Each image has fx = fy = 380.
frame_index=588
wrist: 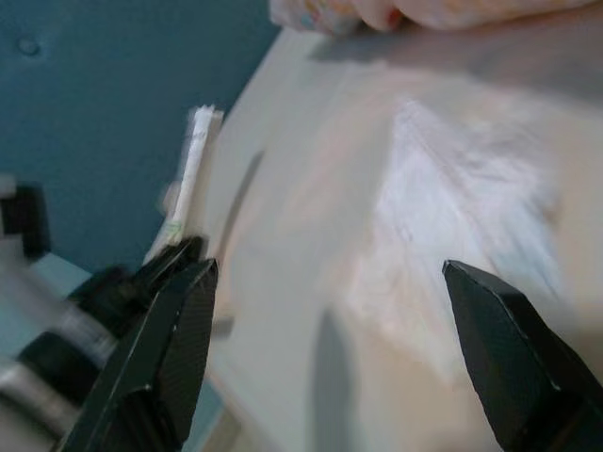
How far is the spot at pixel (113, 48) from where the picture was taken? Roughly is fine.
approximately 577 mm

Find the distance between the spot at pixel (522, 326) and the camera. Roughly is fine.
approximately 75 mm

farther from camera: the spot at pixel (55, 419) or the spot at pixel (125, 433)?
the spot at pixel (55, 419)

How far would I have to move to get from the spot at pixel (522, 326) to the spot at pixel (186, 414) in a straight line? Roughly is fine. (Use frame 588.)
approximately 70 mm

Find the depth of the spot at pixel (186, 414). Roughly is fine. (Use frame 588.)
approximately 77 mm

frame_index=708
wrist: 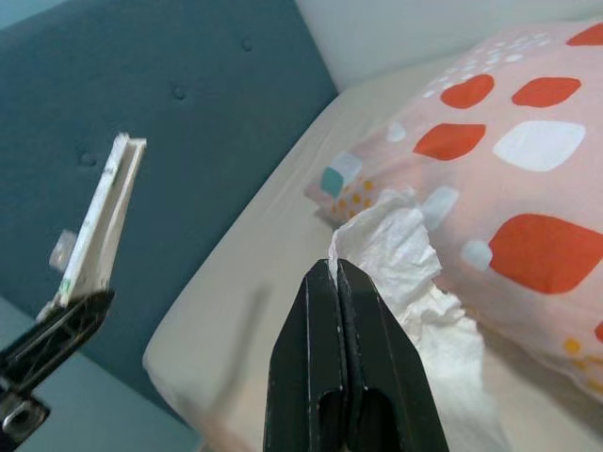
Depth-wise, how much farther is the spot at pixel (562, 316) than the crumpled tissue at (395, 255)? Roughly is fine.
approximately 73 mm

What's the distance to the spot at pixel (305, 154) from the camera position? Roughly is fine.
approximately 894 mm

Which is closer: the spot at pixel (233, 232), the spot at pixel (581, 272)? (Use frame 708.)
the spot at pixel (581, 272)

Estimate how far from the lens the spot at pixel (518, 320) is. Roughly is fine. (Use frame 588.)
approximately 76 mm

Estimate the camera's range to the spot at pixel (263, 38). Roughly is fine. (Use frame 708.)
approximately 885 mm

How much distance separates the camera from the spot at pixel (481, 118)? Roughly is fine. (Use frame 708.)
approximately 325 mm

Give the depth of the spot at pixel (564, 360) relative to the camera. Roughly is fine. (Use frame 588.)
approximately 69 mm

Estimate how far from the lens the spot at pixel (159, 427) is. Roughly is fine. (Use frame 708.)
approximately 831 mm

